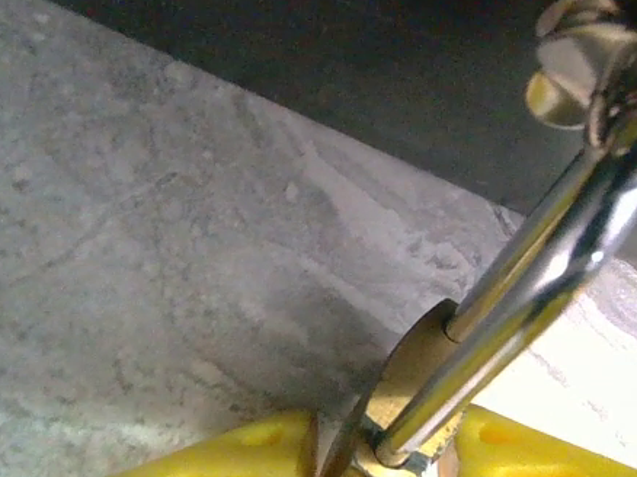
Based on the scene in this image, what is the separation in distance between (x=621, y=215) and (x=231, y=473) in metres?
0.054

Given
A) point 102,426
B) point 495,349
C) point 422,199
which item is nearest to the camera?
point 495,349

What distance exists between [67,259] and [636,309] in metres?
0.137

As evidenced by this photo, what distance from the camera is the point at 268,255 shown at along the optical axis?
0.298 ft

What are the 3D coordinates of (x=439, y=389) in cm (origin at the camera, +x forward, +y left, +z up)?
(6.8, -1.5, -1.8)

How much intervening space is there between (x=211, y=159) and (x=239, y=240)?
1.3 centimetres

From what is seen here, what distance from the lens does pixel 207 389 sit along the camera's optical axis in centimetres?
8.8

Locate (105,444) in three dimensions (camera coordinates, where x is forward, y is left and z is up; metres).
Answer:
(0.081, 0.029, -0.028)

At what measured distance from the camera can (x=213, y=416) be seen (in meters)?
0.088

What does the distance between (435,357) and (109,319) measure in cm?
4.5

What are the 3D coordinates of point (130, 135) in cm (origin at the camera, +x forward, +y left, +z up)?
(7.9, 2.5, 1.4)

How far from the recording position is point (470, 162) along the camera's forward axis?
0.300 feet

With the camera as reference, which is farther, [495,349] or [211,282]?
[211,282]

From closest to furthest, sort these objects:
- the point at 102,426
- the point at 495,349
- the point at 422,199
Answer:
the point at 495,349 < the point at 102,426 < the point at 422,199

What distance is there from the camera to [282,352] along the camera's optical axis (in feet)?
0.307

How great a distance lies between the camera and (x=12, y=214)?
0.240 feet

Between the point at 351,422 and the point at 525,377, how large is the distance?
0.055 metres

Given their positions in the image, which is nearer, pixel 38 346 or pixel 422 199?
pixel 38 346

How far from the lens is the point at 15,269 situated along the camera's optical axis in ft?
0.242

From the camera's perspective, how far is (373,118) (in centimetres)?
8.4

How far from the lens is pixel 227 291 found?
0.088 metres
